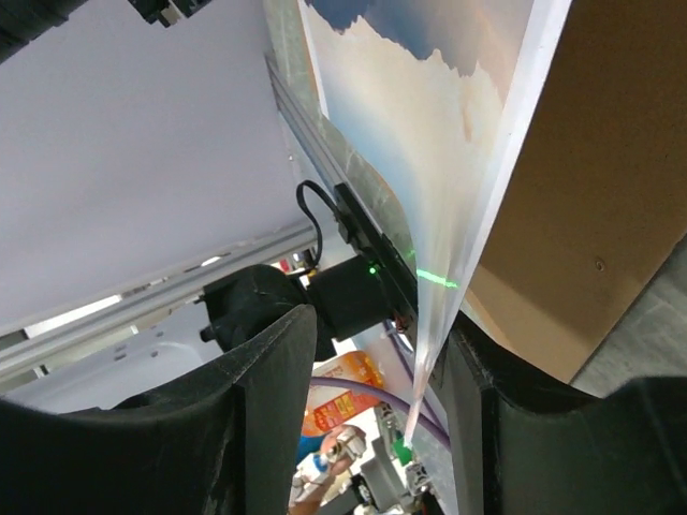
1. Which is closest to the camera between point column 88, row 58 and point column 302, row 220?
point column 88, row 58
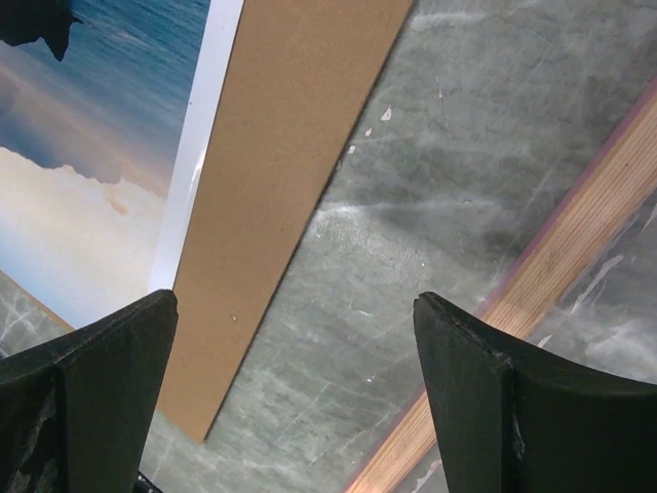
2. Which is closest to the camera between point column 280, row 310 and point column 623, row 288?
point column 623, row 288
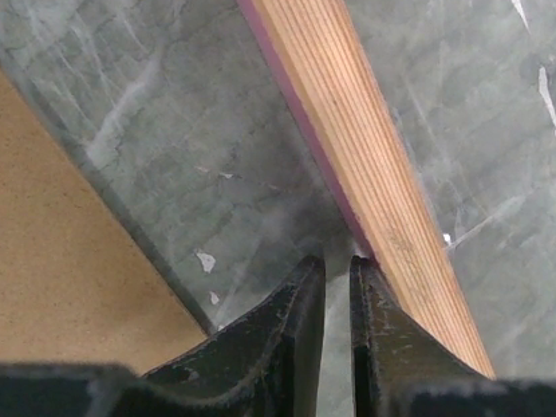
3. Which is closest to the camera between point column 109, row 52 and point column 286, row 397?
point column 286, row 397
